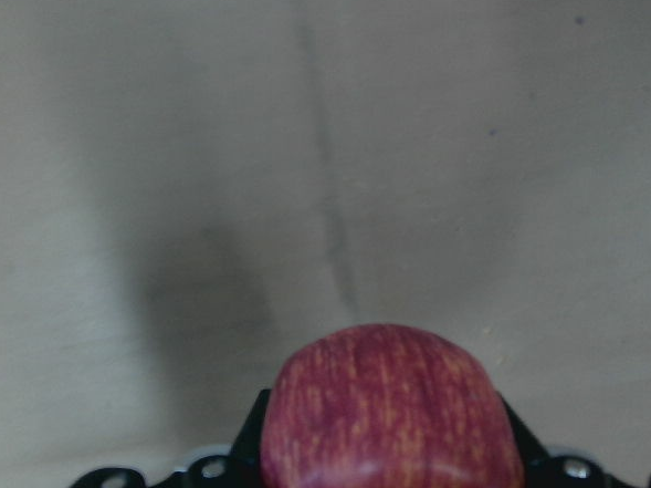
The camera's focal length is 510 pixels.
I want to know how far the spot at pixel (413,95) is from the camera.
Answer: about 6.7 inches
How far does the camera sit from the spot at pixel (556,434)?
Answer: about 7.6 inches
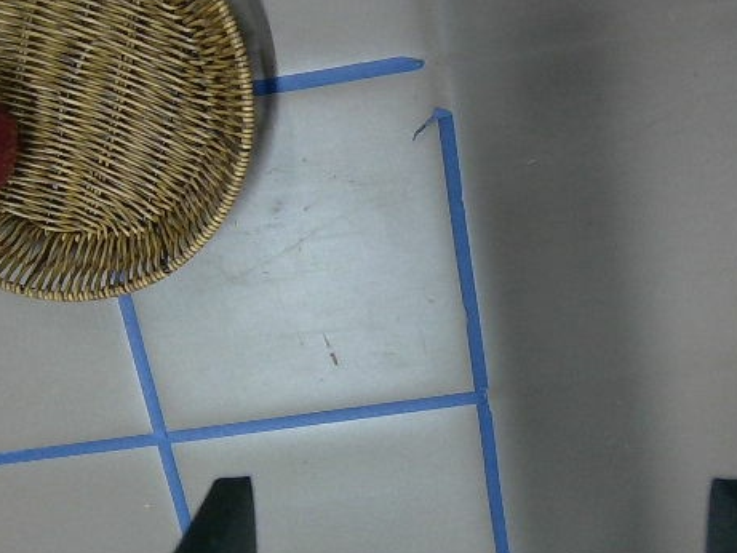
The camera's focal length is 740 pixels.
I want to know how far the spot at pixel (163,144) is from the camera.
Answer: about 19.1 inches
How far does the camera sit from the spot at pixel (467,141)?
Answer: about 18.8 inches
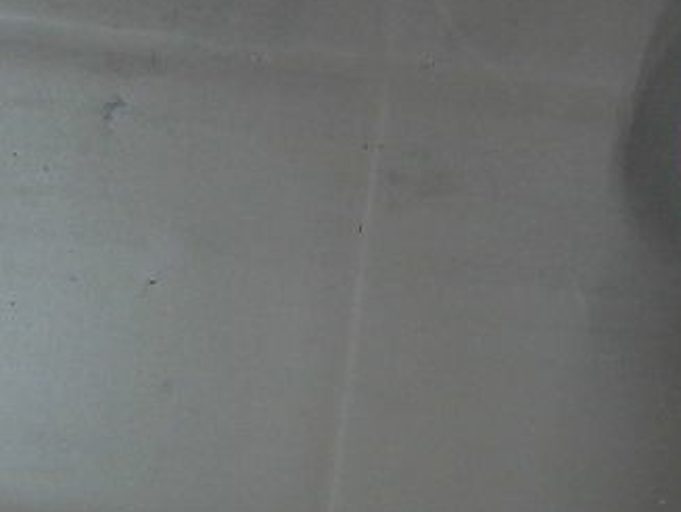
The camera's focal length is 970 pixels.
I want to know how far the spot at pixel (120,281) is from the camera.
Answer: about 17.7 inches
How far does the camera sit from the spot at pixel (149,308)?
Answer: about 17.8 inches
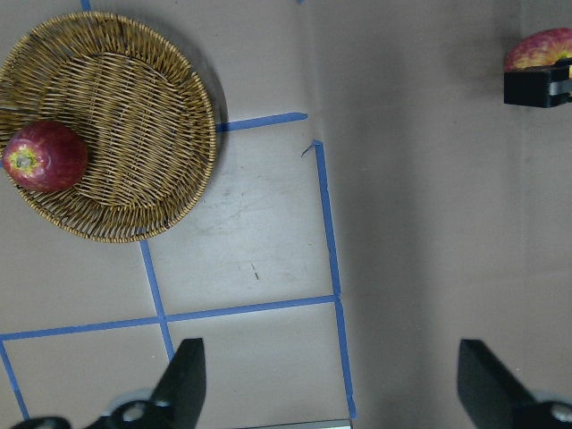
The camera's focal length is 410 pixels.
I want to know how far the spot at pixel (34,390) is from the camera.
Answer: about 23.0 inches
How far does the camera sit from the spot at pixel (536,267)?
Answer: about 20.7 inches
